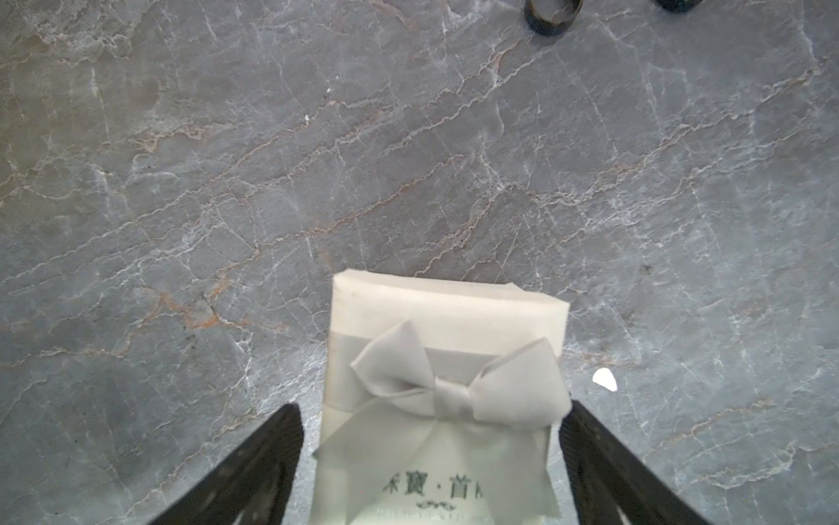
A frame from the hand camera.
TCP aim correction toward the lift-off lid box at column 445, row 309 (millimeters; positive means right and down): [6, -36]
forward reach from the jaw tips to the lift-off lid box at column 445, row 309 (millimeters): 8
